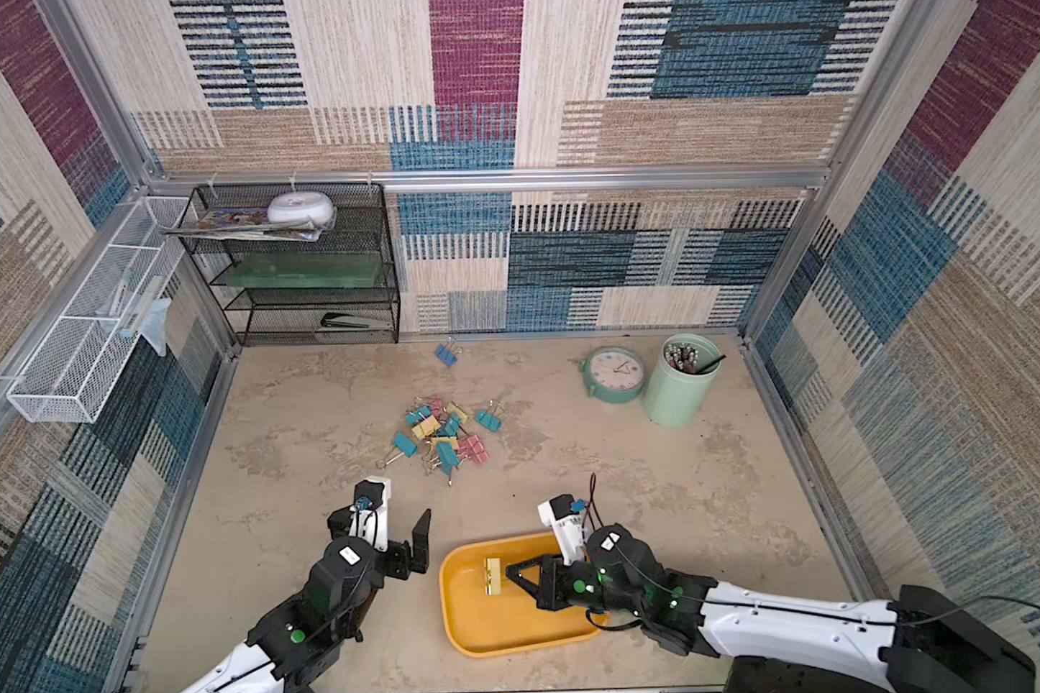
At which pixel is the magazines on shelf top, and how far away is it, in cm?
(245, 222), 93.3 cm
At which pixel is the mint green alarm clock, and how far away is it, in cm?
(609, 374), 112.5 cm
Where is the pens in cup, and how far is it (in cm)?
(686, 359), 95.1 cm
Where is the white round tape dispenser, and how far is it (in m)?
(293, 209), 0.913 m
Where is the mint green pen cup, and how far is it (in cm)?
(676, 391), 99.0 cm
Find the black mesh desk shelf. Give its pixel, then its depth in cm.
(308, 263), 109.1 cm
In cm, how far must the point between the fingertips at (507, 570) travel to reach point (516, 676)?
15.9
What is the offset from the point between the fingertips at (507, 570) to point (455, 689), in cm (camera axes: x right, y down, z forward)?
-7.5, 17.2, -0.3
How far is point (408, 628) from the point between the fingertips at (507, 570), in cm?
19.1
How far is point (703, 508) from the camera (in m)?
0.97
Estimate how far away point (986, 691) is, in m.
0.44
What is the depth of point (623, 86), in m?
0.85
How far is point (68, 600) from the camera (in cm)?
77.0
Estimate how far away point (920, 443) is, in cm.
80.7
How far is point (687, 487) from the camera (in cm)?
98.8
